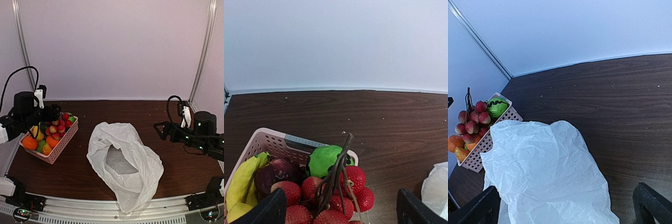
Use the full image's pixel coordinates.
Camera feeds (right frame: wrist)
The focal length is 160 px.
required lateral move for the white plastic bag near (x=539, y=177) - Left
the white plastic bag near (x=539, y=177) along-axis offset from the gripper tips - 82 millimetres
